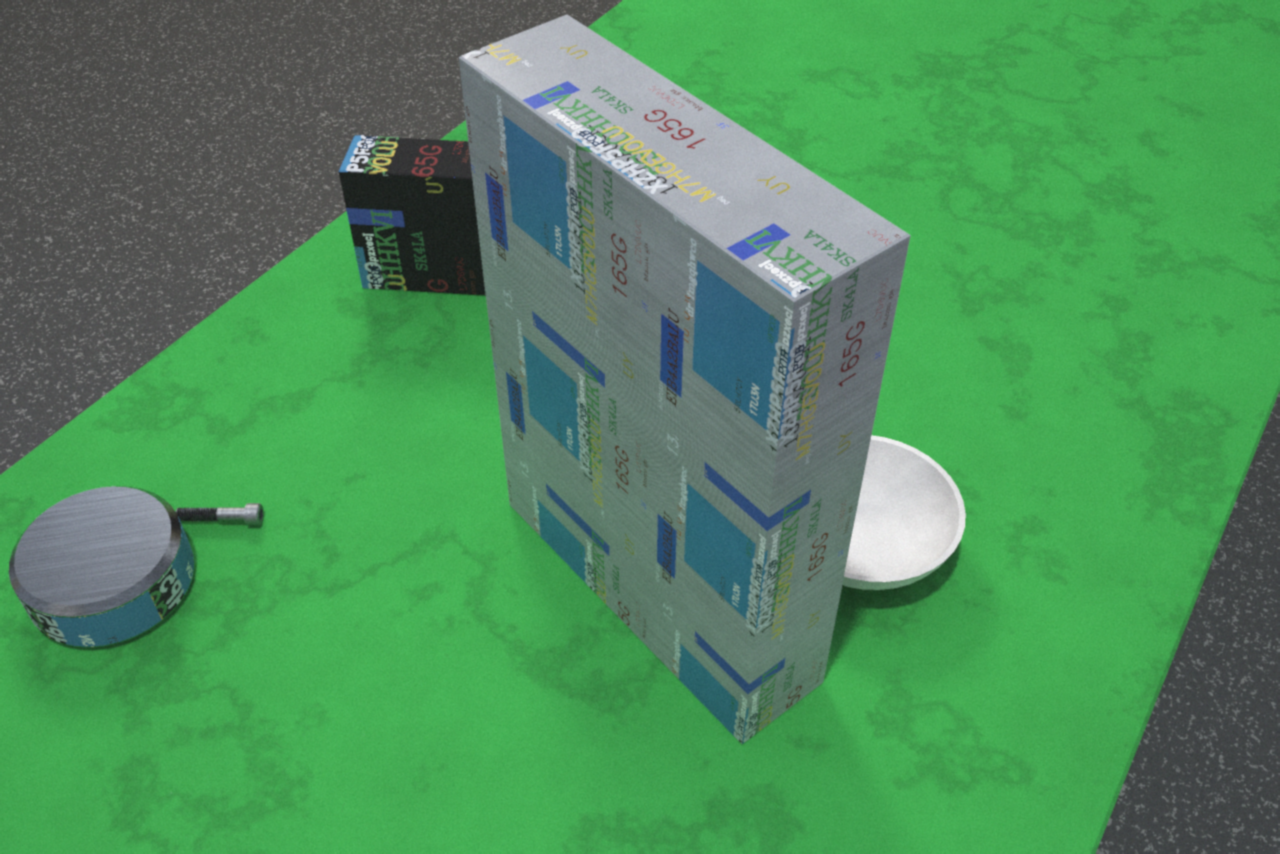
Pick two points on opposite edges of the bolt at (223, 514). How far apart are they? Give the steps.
Real span ≈ 4.8 cm
Opposite edges: (177, 514), (263, 514)
Span in the image = 263 − 177 = 86 px
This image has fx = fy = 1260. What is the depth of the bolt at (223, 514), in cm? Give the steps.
Depth = focal length × real span / span in the image = 1260 × 4.8 / 86 = 70.3 cm
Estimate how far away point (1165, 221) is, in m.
0.89
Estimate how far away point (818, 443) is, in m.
0.47
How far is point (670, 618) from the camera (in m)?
0.60
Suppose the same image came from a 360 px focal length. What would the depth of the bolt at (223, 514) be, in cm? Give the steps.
Depth = focal length × real span / span in the image = 360 × 4.8 / 86 = 20.1 cm
